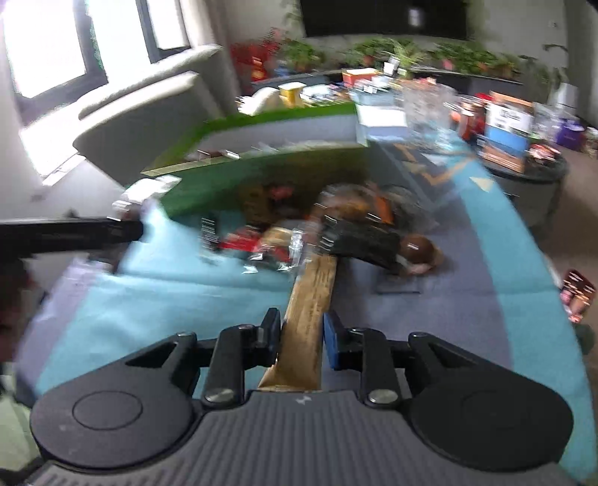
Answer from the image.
[request] What's the length of the vector from pixel 276,446 to pixel 165,41 in millimeters?
[reply] ~2570 mm
[request] Which one is deeper in the image, pixel 387,274 or pixel 441,194?
[reply] Pixel 441,194
[request] I'm checking: pixel 165,41 further than 1000 mm from the camera?
[reply] Yes
